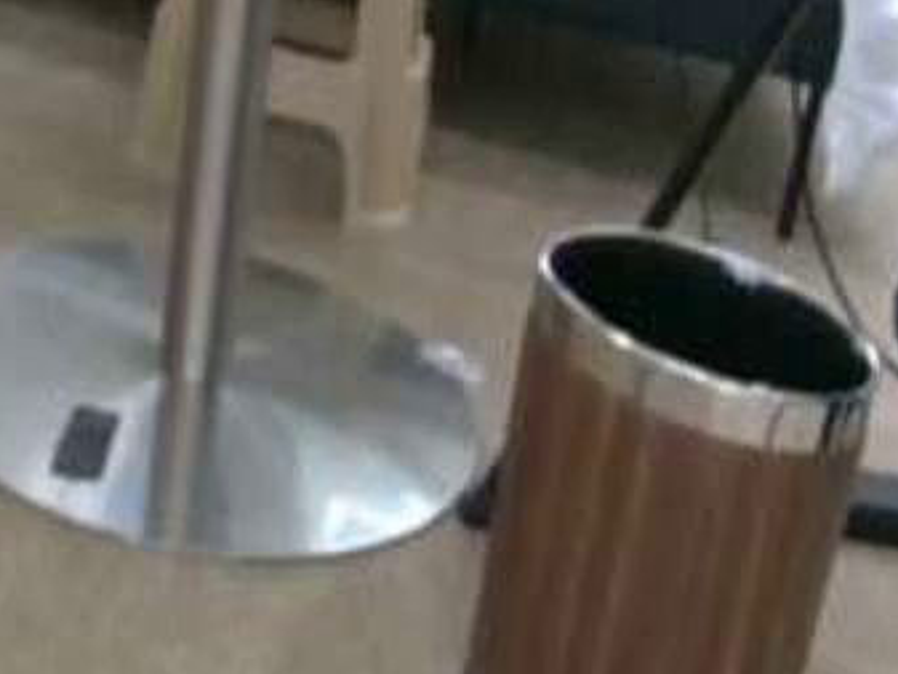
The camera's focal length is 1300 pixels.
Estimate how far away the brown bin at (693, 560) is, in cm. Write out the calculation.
Physical span ~ 21.1 cm
Endpoints: (495, 514), (825, 592)
Span in the image = sqrt((825 - 495)**2 + (592 - 514)**2) = 339 px
Depth = focal length * physical span / span in the image = 1300 * 21.1 / 339 = 80.9 cm
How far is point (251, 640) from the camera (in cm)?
97.5
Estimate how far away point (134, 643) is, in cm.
94.5
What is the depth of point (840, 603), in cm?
116.9
